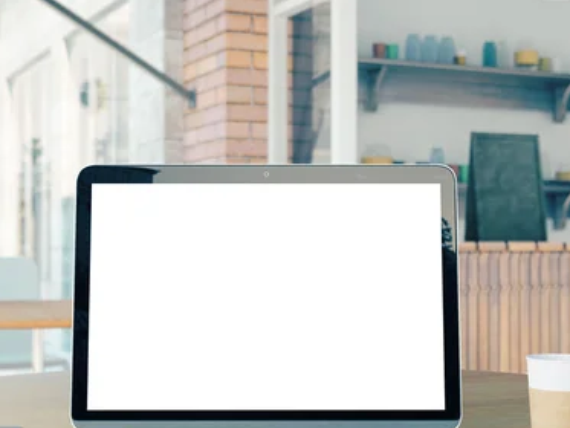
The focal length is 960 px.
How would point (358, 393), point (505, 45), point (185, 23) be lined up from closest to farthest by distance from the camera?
point (358, 393)
point (185, 23)
point (505, 45)

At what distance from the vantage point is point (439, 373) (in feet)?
3.27

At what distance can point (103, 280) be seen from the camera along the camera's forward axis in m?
1.02

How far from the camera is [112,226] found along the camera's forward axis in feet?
3.36

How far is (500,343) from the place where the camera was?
3.38m

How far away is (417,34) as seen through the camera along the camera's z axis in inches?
226

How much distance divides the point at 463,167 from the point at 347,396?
15.6ft

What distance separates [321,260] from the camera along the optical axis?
103cm

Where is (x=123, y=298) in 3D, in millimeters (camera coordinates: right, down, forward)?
(-171, 90, 1015)

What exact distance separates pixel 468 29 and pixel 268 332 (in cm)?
514

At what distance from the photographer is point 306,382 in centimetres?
99

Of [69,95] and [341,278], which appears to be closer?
[341,278]

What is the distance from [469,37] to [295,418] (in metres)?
5.17

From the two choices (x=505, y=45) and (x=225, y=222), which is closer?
(x=225, y=222)

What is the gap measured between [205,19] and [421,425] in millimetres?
3890

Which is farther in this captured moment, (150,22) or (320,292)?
(150,22)

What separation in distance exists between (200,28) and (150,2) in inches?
18.2

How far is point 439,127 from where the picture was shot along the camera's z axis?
578 cm

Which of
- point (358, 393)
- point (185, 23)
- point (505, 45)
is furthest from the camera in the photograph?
point (505, 45)

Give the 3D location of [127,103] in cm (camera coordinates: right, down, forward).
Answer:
(-85, -60, 518)

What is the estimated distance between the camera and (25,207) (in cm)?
575

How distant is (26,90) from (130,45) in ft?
3.36

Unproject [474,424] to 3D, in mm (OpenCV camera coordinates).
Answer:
(218, 242, 1106)
